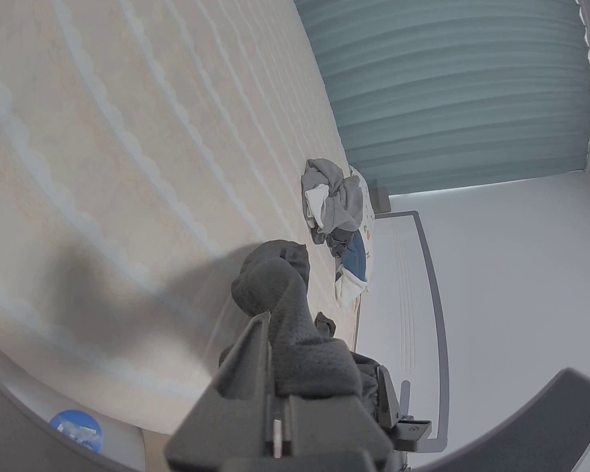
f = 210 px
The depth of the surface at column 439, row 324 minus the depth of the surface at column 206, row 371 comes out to 675 mm.
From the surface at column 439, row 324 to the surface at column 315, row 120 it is 1079 mm.
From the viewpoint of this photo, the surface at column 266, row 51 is 376 mm away.
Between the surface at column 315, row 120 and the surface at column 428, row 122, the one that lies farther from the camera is the surface at column 428, row 122.
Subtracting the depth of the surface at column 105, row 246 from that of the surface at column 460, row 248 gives 1025 mm.
